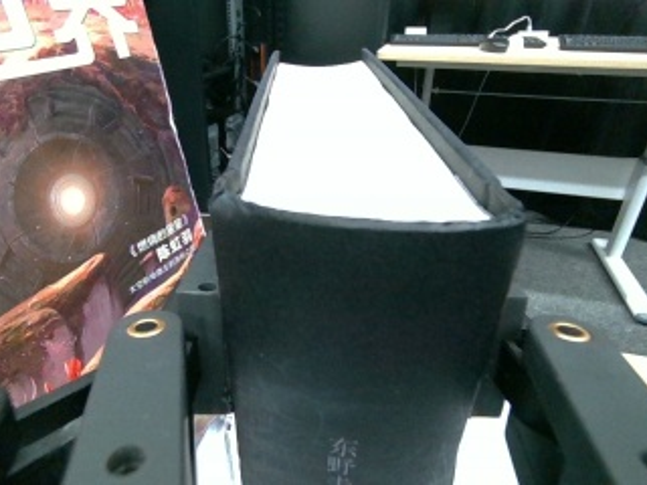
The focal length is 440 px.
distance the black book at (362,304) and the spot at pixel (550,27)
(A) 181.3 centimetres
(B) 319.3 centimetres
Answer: (A) 181.3 centimetres
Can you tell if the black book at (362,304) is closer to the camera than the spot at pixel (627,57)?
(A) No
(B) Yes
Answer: (B) Yes
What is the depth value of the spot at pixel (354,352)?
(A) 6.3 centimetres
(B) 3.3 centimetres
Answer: (A) 6.3 centimetres
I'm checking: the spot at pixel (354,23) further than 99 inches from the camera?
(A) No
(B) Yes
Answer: (A) No
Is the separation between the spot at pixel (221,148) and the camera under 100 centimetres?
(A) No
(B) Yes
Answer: (A) No
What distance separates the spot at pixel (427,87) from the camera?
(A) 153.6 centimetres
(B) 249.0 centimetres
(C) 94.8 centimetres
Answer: (A) 153.6 centimetres
